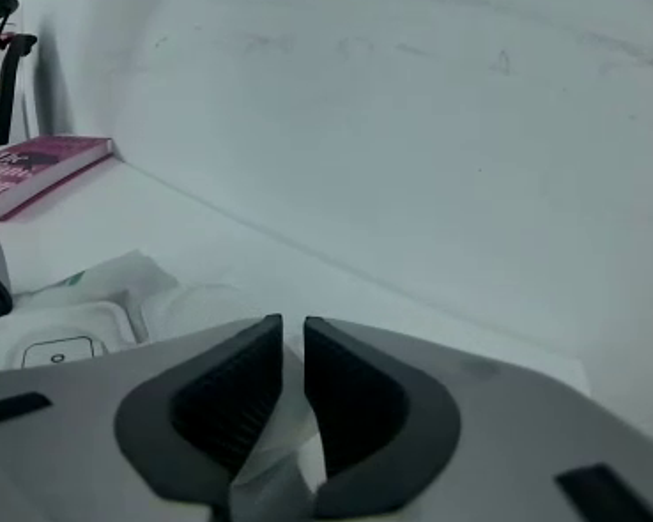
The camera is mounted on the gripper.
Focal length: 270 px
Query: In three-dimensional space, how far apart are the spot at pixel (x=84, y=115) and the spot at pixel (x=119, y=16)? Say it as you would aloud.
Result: twenty-six centimetres
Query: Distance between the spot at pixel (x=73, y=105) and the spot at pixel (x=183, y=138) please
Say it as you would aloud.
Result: forty-five centimetres
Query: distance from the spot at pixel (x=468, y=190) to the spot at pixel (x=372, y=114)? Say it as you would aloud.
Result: eight centimetres
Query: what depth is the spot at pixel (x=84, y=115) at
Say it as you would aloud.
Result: thirty-five centimetres
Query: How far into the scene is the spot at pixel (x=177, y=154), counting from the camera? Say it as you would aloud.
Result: twenty-six centimetres
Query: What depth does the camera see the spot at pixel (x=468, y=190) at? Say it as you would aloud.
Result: sixteen centimetres
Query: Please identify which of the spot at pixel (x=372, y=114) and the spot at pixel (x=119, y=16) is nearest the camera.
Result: the spot at pixel (x=372, y=114)
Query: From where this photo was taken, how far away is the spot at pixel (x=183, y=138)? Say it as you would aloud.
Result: twenty-five centimetres
